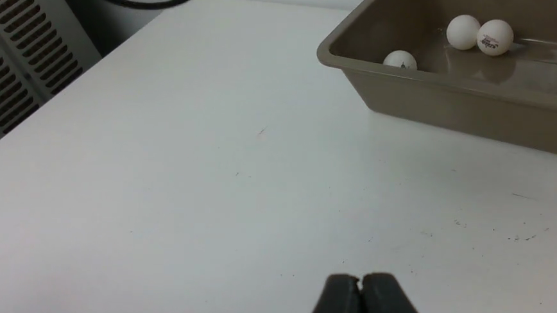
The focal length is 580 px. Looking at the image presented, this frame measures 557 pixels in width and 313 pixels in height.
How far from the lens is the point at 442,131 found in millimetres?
600

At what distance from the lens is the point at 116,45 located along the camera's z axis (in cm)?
133.7

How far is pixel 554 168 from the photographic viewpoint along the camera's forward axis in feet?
1.688

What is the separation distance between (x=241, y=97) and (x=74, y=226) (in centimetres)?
25.6

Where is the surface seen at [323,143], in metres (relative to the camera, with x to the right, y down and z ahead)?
(0.051, -0.014, 0.652)

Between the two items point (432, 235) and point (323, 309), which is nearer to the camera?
point (323, 309)

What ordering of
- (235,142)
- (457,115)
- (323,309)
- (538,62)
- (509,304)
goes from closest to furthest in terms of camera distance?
(323,309)
(509,304)
(457,115)
(538,62)
(235,142)

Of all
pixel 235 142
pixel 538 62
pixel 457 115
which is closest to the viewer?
pixel 457 115

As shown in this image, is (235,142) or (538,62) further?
(235,142)

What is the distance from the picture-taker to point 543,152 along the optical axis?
0.532 m

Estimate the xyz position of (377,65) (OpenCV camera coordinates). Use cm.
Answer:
(9.7, -9.0, 56.7)

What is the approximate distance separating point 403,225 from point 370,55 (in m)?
0.232

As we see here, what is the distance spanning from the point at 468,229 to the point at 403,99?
0.162m

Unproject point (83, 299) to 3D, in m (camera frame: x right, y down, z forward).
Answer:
(-0.192, 0.142, 0.603)

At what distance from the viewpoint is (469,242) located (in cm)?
49.0

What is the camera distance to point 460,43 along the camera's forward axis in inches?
26.86

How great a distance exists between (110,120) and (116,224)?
217 mm

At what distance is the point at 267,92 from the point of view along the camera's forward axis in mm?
767

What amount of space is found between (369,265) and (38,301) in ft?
1.136

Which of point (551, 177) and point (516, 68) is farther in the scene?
point (516, 68)

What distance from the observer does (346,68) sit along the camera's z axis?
0.586 metres

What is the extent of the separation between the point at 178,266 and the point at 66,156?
0.307 metres

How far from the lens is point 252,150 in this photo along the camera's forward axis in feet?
2.255
